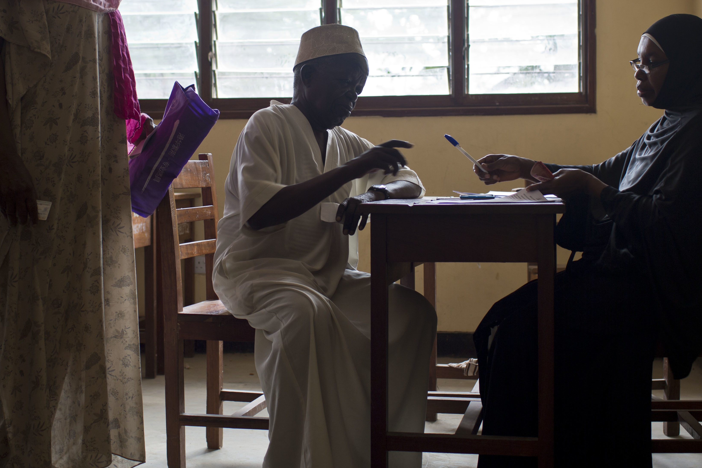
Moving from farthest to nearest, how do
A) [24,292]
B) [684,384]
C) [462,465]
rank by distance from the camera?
[684,384] → [462,465] → [24,292]

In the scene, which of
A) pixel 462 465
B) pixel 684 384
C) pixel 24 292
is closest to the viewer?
pixel 24 292

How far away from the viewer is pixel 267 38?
4467mm

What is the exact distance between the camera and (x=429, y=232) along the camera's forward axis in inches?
87.6

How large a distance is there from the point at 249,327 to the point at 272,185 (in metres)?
0.41

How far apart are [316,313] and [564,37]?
8.55 ft

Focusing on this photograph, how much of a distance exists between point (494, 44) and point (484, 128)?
17.4 inches

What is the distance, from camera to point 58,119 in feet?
7.00

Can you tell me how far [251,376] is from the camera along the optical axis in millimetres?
3964

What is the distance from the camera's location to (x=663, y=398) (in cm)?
343

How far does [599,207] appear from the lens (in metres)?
2.57

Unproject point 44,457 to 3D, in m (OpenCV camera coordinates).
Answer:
(-0.76, 0.55, 2.14)

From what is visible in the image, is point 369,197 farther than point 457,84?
No

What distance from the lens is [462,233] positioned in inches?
87.0

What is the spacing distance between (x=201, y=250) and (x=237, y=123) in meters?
1.76

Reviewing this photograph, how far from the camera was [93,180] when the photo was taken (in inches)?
86.6

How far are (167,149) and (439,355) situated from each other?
2385 mm

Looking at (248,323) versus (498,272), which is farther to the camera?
(498,272)

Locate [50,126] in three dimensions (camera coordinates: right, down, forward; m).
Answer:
(-0.76, -0.27, 2.12)

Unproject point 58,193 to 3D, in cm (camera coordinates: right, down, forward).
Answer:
(-74, -10, 214)

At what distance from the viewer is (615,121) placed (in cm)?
423

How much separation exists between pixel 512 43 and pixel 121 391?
2.84 meters
